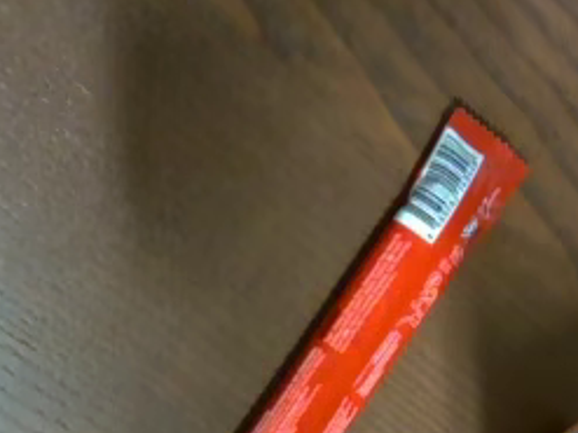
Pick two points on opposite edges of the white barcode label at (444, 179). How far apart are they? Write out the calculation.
Real size ~ 3.2 cm
Edges: (415, 233), (465, 143)
Apparent size = sqrt((465 - 415)**2 + (233 - 143)**2) = 103 px
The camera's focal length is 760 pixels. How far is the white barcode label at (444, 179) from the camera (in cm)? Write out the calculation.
Depth = focal length * real size / apparent size = 760 * 3.2 / 103 = 23.6 cm
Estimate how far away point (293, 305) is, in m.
0.24
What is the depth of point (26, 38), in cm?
20.6
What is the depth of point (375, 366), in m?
0.24
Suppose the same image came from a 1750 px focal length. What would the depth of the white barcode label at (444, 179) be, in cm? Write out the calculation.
Depth = focal length * real size / apparent size = 1750 * 3.2 / 103 = 54.4 cm
